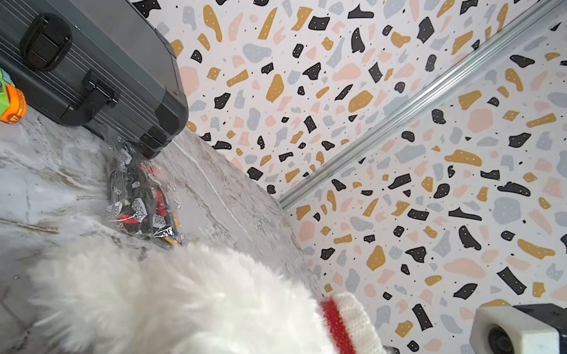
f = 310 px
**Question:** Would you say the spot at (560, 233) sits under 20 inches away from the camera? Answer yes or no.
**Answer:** No.

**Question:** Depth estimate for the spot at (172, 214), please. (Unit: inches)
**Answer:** About 14.3 inches.

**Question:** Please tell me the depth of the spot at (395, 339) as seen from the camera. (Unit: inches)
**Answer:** About 29.8 inches.

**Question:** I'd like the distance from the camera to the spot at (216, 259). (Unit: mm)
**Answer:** About 103 millimetres.

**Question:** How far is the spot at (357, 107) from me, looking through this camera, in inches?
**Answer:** About 35.6 inches.

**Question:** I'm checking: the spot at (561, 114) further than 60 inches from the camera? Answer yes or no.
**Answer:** No.

